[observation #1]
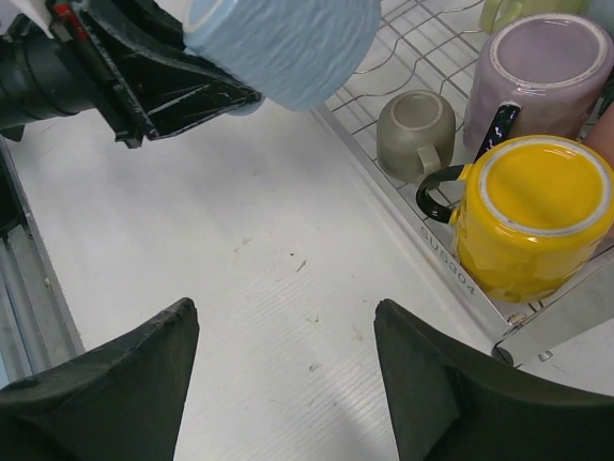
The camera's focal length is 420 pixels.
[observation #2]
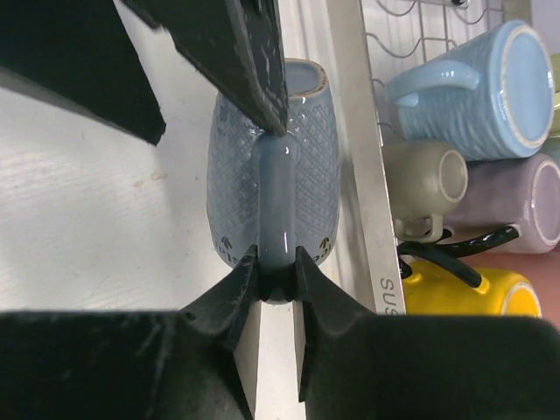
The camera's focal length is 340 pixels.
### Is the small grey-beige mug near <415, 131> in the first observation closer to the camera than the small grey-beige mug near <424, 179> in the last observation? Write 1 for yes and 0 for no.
0

